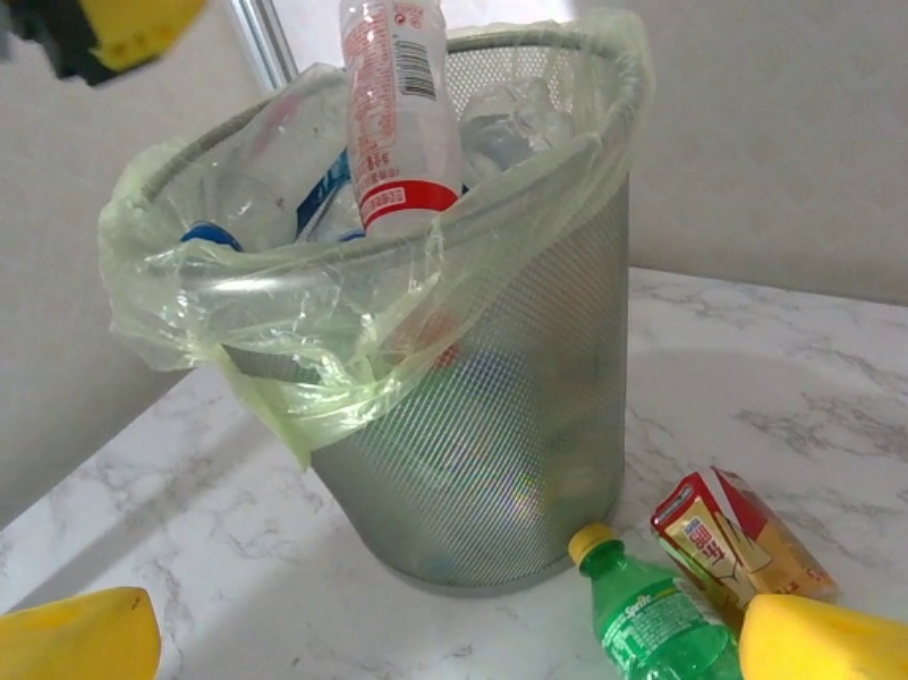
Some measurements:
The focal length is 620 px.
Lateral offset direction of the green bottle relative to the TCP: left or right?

For the green bottle, it's right.

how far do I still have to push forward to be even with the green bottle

162 millimetres or so.

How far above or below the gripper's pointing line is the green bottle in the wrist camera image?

Around 177 millimetres down, I think.

